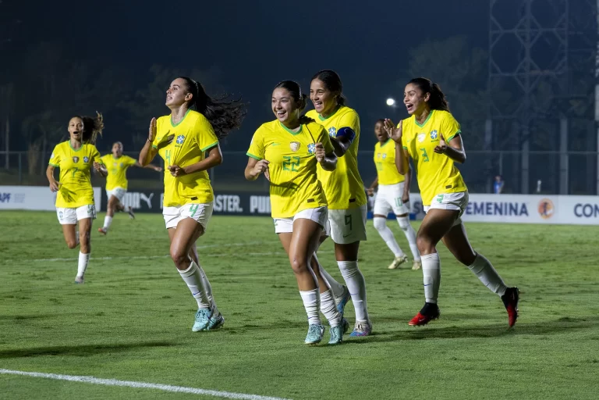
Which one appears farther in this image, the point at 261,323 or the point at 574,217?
the point at 574,217

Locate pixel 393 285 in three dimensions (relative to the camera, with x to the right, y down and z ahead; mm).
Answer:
(1223, 1111, 12703)

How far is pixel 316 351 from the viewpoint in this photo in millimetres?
7293

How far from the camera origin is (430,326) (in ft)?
28.9

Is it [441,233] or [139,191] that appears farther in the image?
[139,191]

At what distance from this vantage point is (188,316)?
375 inches

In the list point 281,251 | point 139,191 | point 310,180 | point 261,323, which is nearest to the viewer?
point 310,180

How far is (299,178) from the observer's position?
7438 mm

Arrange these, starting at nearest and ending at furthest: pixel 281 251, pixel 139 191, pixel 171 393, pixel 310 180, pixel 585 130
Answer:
pixel 171 393
pixel 310 180
pixel 281 251
pixel 139 191
pixel 585 130

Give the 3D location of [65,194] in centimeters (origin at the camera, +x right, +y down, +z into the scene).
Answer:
(-308, -7, 1286)

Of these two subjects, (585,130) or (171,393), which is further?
(585,130)

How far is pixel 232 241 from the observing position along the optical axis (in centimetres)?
2209

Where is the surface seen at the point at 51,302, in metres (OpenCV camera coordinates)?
(-2.71, 1.12, 10.67)

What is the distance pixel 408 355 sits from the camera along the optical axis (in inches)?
280

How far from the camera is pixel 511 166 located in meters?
54.8

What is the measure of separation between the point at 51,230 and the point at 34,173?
73.9 ft

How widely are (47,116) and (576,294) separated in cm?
6070

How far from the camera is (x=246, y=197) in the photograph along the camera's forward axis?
34750 millimetres

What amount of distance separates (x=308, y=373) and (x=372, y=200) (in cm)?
2549

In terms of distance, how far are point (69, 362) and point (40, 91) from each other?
236 ft

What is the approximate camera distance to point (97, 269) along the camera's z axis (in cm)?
1500

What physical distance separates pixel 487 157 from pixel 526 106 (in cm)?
294

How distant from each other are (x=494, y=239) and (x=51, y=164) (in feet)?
42.6
